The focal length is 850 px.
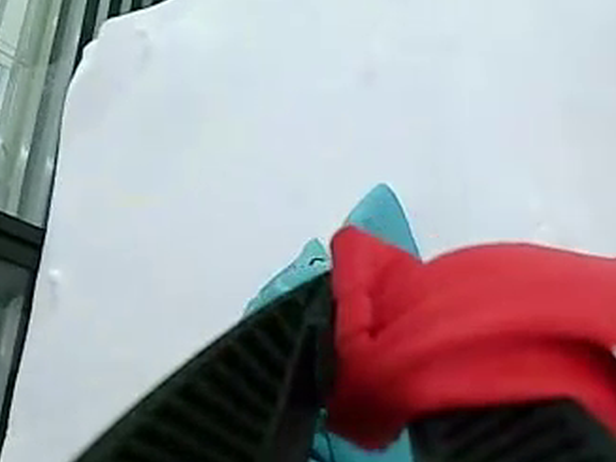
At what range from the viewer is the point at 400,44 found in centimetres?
51.0

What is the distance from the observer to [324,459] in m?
0.376

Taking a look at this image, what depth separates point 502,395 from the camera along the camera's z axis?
10.4 cm

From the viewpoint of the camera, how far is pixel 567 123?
16.09 inches

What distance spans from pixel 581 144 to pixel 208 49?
33.2 cm

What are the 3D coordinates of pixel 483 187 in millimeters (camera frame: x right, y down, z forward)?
(89, -22, 427)

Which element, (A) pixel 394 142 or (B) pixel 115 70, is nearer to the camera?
(A) pixel 394 142

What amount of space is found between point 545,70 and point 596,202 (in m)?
0.086

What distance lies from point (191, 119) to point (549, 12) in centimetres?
27.8

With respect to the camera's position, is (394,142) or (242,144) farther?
(242,144)

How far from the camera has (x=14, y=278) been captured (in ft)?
2.250

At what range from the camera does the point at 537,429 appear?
9.9 centimetres

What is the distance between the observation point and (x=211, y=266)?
1.771 ft

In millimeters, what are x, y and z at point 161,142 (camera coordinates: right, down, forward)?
(-106, -65, 630)

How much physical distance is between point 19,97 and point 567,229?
587 mm

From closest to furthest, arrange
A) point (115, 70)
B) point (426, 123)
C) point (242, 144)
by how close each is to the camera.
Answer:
point (426, 123), point (242, 144), point (115, 70)

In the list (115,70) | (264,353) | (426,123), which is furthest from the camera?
(115,70)

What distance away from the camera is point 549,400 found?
0.338 feet

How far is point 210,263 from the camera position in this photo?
1.781ft

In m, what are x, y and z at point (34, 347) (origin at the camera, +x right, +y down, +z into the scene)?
(-0.188, 0.080, 0.627)

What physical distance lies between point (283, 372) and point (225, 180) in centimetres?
46.0

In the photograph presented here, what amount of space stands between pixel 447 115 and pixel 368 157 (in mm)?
54
